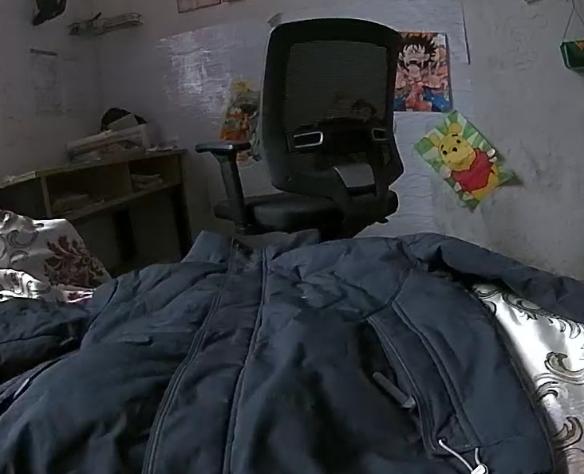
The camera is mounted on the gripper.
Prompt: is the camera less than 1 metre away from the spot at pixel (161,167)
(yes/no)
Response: No

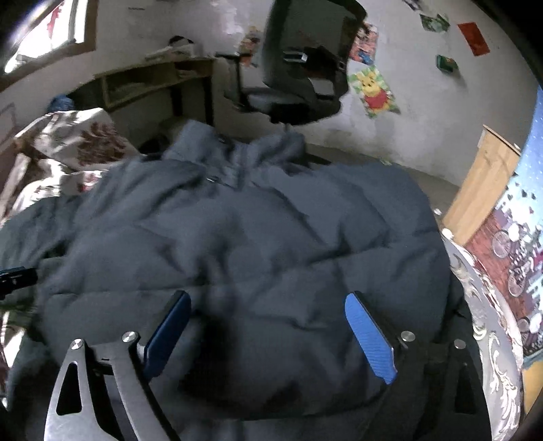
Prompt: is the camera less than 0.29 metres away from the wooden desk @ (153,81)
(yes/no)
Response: No

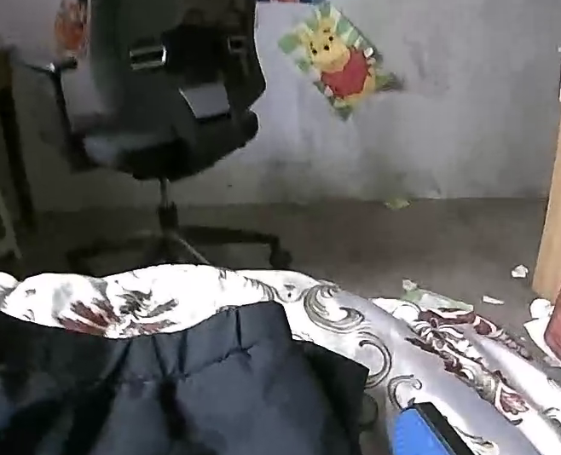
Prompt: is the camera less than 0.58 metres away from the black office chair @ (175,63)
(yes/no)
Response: No

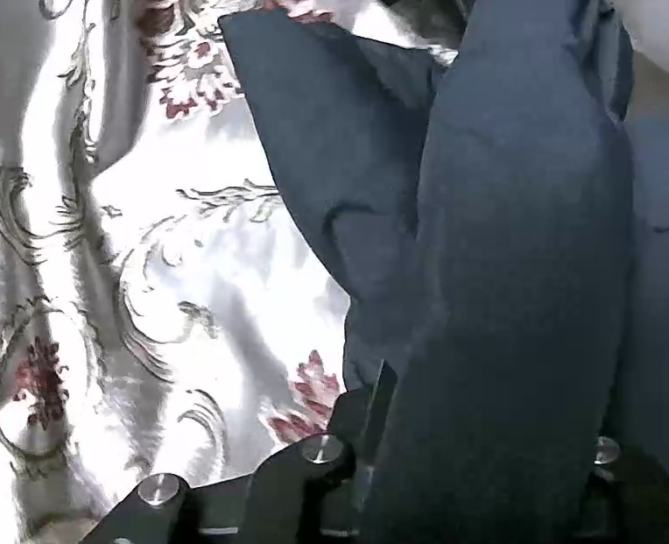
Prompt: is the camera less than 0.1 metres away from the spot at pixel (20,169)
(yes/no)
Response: No

